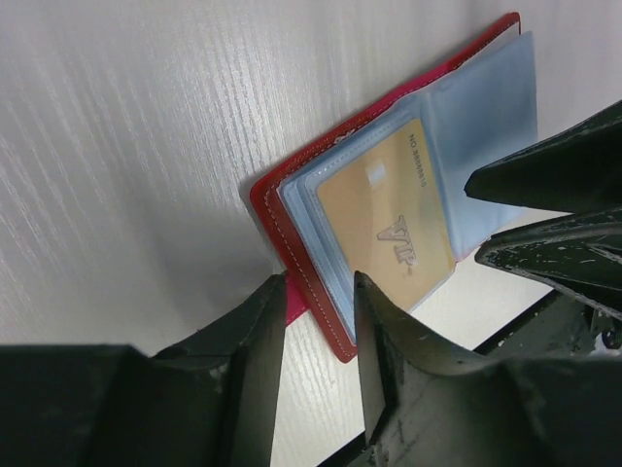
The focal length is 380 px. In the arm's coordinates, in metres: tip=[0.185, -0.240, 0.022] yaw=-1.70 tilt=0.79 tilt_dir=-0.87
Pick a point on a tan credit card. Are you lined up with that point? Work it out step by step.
Tan credit card: pixel (381, 203)
Where the gripper would land if lowered straight down: (308, 276)
Offset right in the image ≈ 0.032 m
Offset up in the image ≈ 0.027 m
Image right, in the arm's axes = (cos(yaw), sin(yaw)) = (cos(-1.70), sin(-1.70)) = (-0.129, -0.992)
Image up, in the arm's axes = (-sin(yaw), cos(yaw)) = (0.992, -0.129)
Move = offset right × image right + offset up × image up = 0.032 × (-0.129, -0.992) + 0.027 × (0.992, -0.129) = (0.023, -0.035) m
Goal = tip + move = (0.185, -0.240) + (0.023, -0.035) = (0.208, -0.275) m
Distance to move = √(0.023² + (-0.035)²) = 0.042 m
Lined up (within 0.02 m)? 0.042 ≥ 0.02, so no
